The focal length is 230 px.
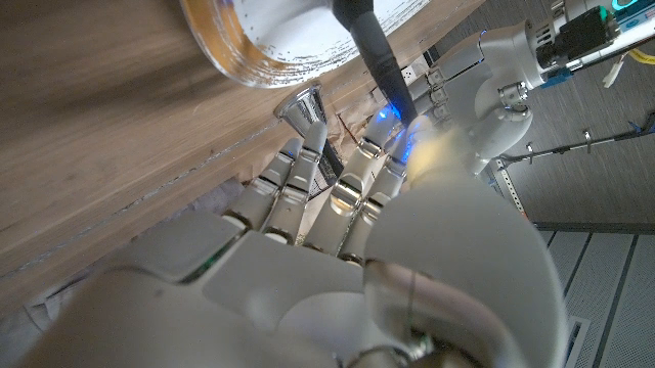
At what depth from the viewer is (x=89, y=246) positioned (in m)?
0.335

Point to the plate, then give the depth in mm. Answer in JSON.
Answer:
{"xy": [268, 30], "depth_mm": 131}

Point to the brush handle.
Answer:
(373, 50)

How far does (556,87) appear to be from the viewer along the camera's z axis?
1433mm

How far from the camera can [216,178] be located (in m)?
0.468

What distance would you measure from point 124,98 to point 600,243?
2.495 meters

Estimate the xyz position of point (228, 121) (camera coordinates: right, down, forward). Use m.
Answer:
(-0.107, -0.068, 0.236)

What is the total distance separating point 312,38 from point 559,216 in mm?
2457

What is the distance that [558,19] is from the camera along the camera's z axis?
0.194 meters

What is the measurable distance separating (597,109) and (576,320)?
1.160 meters

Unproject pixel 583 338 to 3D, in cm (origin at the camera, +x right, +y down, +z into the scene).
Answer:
(139.4, 75.3, 125.9)

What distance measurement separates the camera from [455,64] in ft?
0.861

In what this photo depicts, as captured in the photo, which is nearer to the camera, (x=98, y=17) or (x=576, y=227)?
(x=98, y=17)

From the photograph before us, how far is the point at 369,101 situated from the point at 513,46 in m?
0.578

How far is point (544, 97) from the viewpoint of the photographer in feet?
4.898

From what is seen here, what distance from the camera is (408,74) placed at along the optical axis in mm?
779

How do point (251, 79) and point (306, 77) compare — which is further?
point (306, 77)

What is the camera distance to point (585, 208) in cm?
164.6

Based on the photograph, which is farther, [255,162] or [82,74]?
[255,162]
